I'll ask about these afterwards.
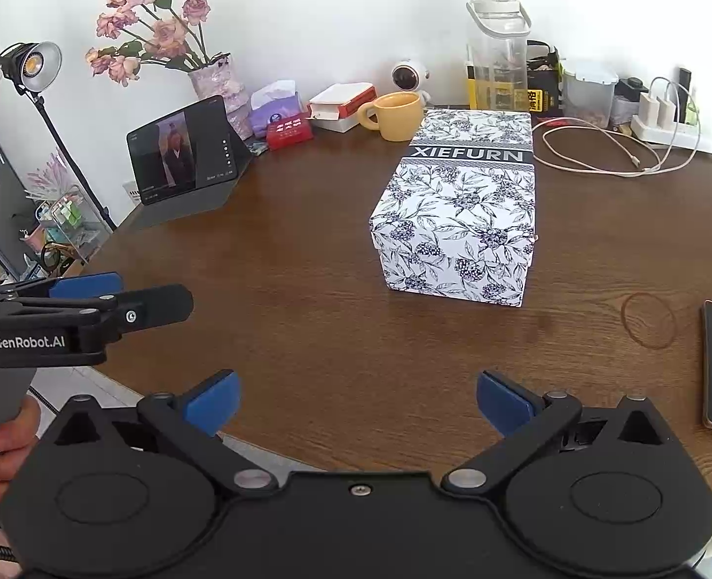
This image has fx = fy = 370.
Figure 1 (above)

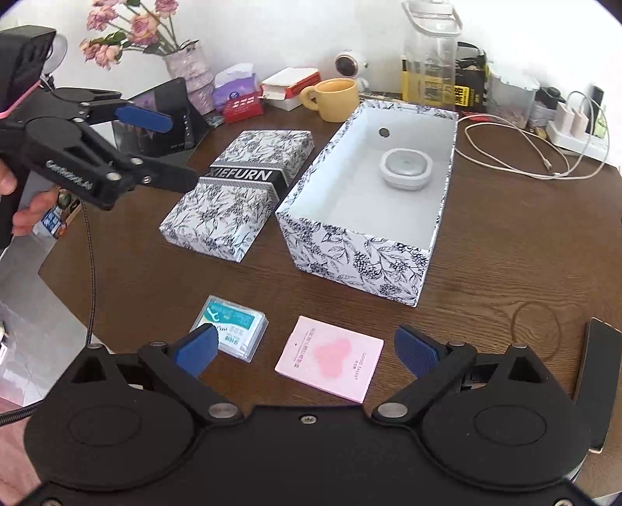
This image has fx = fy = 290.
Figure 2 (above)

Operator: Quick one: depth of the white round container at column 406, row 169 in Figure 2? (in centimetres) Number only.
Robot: 39.7
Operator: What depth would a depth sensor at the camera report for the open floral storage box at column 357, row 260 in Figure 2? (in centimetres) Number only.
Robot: 28.4
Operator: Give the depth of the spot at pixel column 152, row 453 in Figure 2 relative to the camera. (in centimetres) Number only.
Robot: 3.8
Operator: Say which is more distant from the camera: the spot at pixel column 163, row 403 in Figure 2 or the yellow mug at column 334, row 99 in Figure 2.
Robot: yellow mug at column 334, row 99 in Figure 2
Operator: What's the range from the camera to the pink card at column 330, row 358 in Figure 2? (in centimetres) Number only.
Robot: 27.4
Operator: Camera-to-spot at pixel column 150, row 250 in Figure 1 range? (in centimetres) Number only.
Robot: 63.9
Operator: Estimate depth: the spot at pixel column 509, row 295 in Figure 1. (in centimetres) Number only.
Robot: 35.5
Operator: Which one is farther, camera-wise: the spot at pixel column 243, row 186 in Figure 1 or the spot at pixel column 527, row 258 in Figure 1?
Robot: spot at pixel column 243, row 186 in Figure 1
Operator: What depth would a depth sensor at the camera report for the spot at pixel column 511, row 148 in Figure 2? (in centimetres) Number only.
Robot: 43.3
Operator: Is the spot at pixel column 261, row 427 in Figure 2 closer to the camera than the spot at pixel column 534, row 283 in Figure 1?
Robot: Yes.
